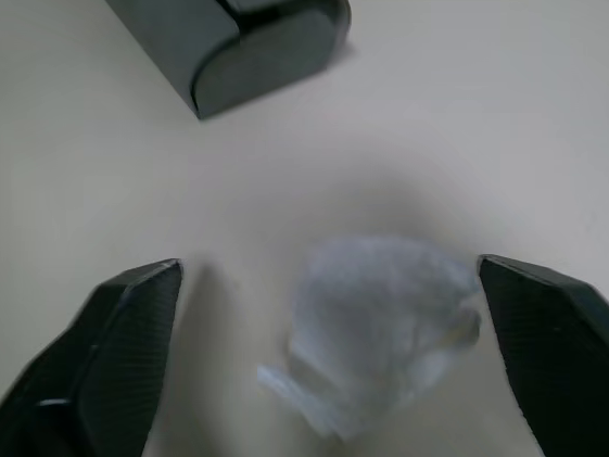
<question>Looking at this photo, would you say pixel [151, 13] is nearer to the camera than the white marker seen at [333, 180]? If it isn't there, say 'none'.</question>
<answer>none</answer>
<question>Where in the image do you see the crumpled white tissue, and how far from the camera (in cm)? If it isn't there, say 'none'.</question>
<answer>[379, 329], 11.3 centimetres</answer>
